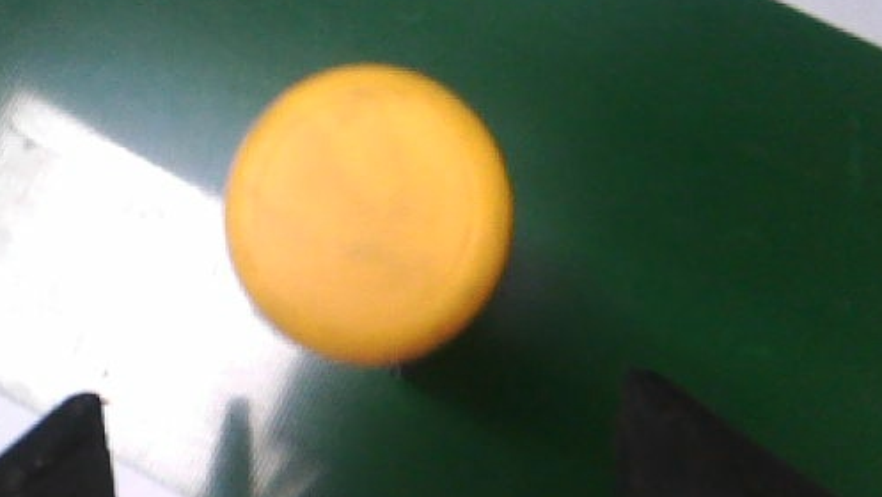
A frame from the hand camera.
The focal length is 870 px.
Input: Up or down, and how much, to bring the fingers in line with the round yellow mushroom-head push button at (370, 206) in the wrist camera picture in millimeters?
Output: up 36 millimetres
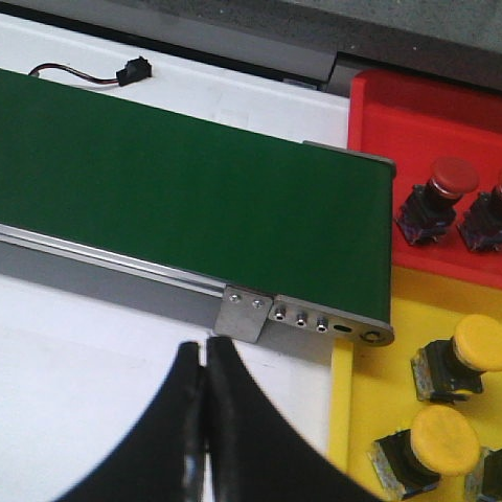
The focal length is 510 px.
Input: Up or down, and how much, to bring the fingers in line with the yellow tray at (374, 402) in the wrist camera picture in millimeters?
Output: down 172 millimetres
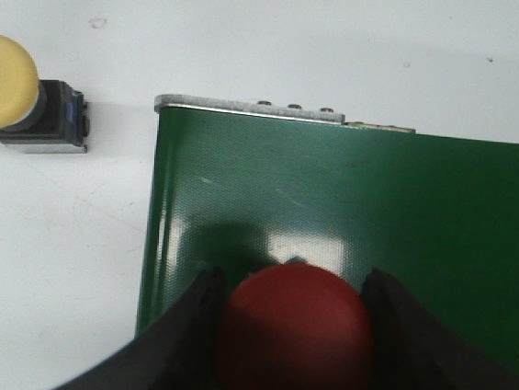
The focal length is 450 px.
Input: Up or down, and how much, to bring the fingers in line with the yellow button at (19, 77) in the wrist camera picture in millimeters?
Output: up 55 millimetres
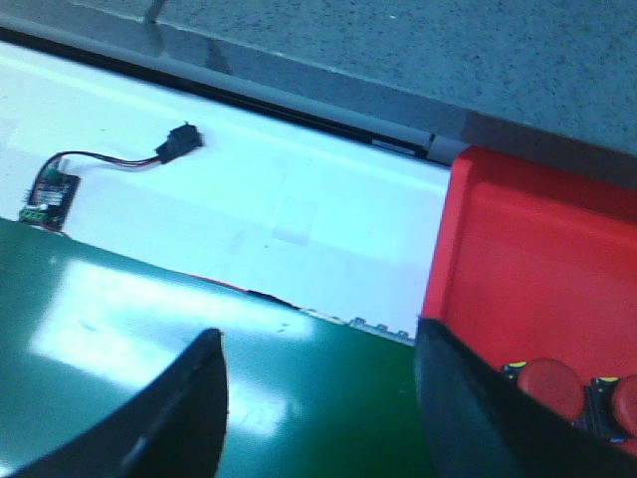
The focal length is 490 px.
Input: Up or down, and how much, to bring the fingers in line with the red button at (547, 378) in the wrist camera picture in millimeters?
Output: down 114 millimetres
